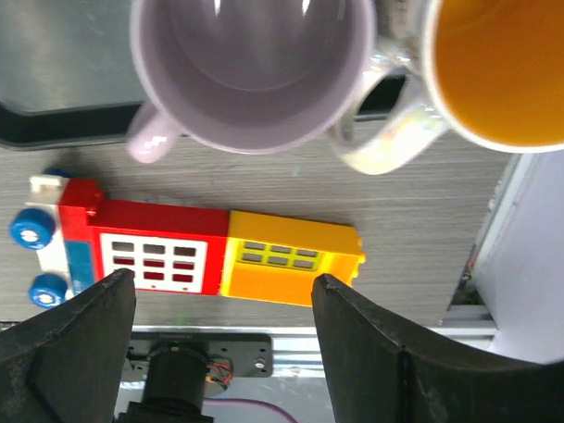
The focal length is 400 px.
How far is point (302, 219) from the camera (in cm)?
31.2
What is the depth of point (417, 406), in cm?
6.7
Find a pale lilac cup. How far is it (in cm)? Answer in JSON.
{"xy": [250, 65], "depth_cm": 23.6}
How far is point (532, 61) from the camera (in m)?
0.163
